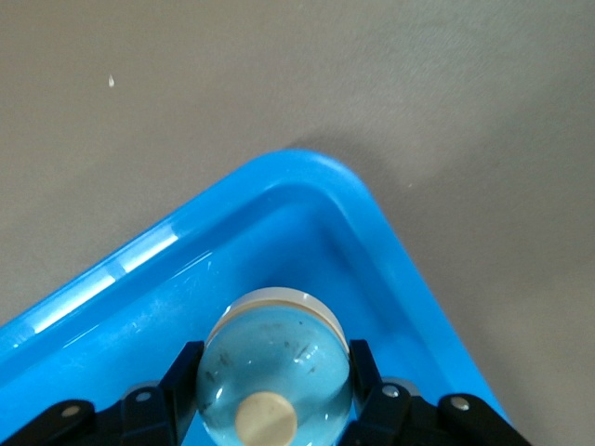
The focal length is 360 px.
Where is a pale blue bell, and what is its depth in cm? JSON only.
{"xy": [274, 363], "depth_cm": 11.9}
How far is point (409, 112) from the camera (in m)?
0.171
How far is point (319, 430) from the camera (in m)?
0.118
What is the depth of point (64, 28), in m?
0.170
